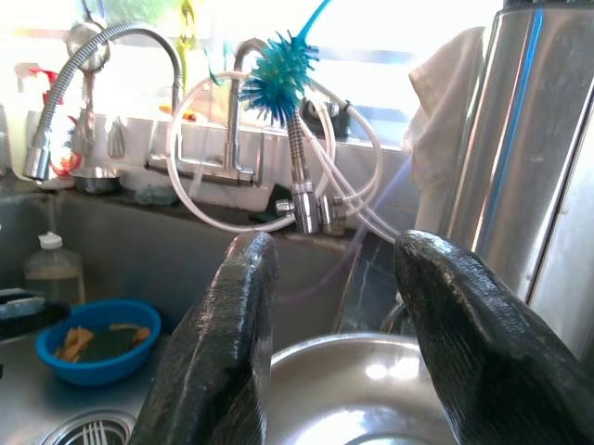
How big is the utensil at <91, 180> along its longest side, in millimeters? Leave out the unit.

74

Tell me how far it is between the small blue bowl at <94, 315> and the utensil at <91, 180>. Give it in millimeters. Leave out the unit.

227

